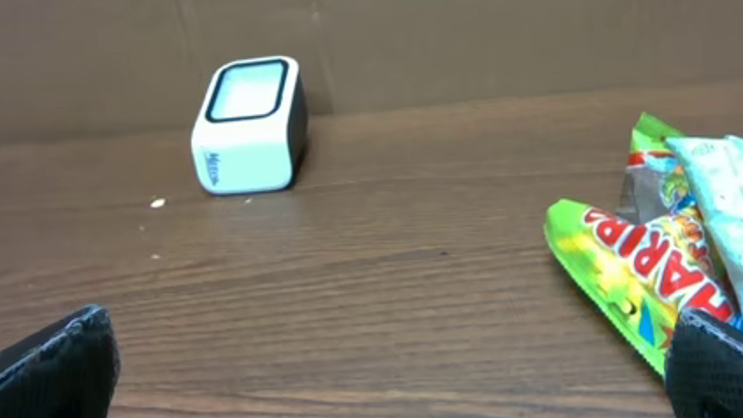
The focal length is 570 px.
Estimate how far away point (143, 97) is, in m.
0.679
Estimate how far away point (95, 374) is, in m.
0.089
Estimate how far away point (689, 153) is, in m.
0.305
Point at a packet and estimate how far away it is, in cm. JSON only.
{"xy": [642, 266], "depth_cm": 30.0}
